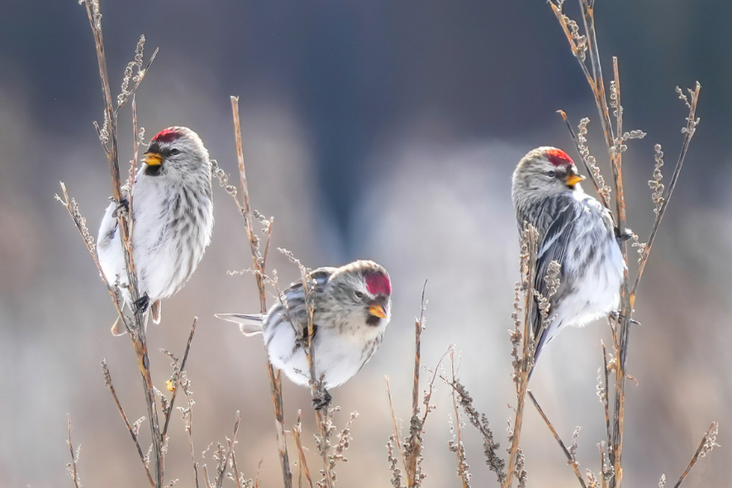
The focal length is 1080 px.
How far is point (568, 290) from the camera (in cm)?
49.0
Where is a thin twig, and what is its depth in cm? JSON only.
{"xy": [672, 185], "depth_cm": 38.8}
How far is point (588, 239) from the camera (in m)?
0.493
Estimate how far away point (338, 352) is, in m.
0.454
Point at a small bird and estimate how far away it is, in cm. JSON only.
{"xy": [568, 241], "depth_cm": 49.7}
